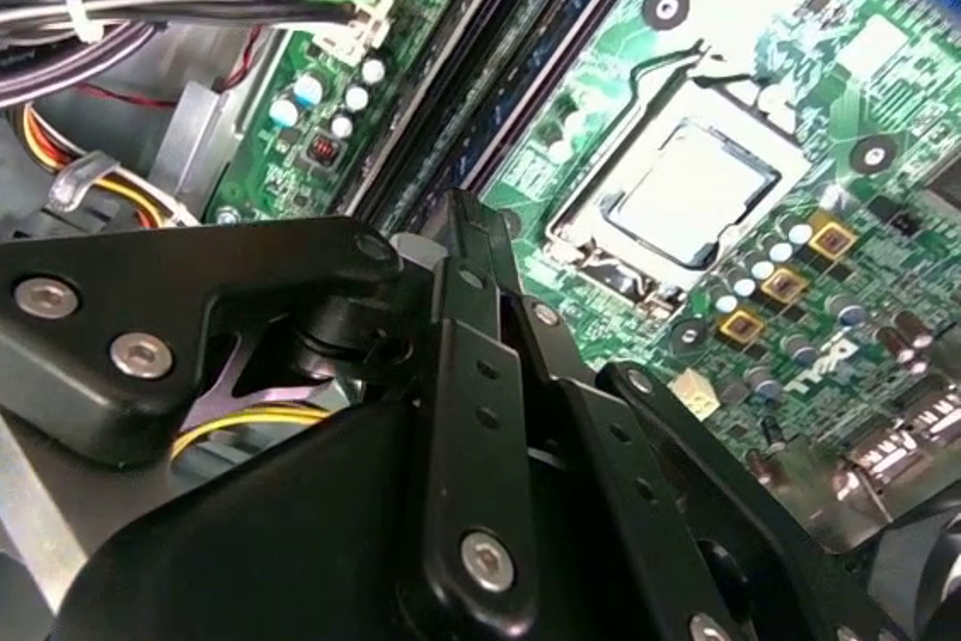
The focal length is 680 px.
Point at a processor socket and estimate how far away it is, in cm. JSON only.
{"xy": [694, 166], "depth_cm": 18.8}
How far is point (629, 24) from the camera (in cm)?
17.4
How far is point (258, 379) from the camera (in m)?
0.107
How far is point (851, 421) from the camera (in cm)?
23.8
